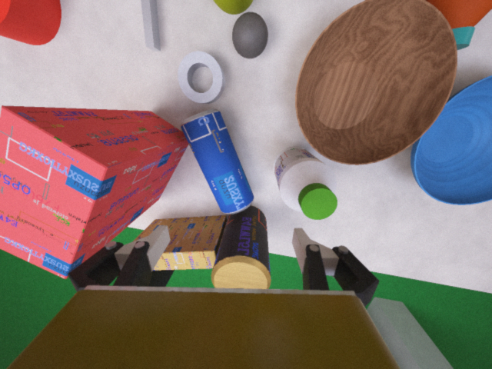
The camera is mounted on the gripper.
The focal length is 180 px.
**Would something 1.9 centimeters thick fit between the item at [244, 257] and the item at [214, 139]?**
No

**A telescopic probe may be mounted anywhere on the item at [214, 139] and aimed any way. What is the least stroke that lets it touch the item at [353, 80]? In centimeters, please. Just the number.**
8.5

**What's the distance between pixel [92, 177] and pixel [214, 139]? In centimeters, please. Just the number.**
12.3

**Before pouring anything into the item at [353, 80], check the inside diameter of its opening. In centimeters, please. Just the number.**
14.1

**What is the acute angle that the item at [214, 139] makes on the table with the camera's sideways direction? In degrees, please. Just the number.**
69

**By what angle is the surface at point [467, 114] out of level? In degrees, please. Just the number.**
35

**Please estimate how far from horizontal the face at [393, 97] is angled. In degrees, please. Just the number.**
55

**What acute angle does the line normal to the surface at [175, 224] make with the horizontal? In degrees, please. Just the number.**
0

